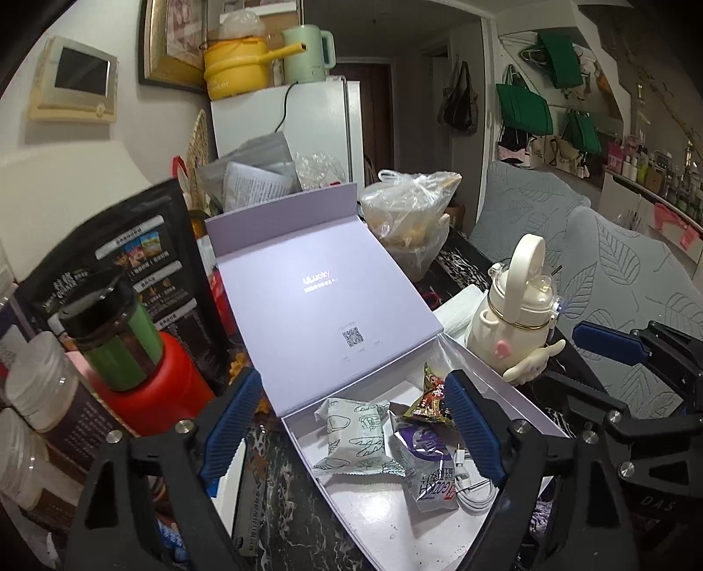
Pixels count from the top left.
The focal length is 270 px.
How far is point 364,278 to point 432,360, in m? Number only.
0.133
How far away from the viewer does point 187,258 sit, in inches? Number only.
10.1
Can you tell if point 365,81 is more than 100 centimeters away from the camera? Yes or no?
yes
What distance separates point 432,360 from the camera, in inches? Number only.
11.8
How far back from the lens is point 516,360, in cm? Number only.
24.4
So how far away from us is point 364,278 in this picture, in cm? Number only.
34.5
